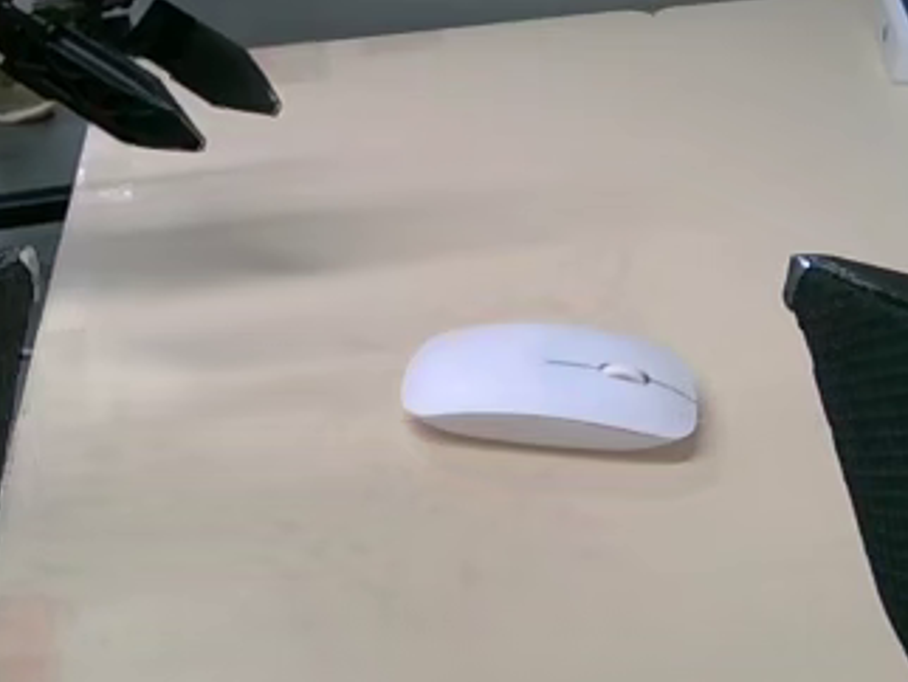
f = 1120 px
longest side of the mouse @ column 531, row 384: 0.105 m.
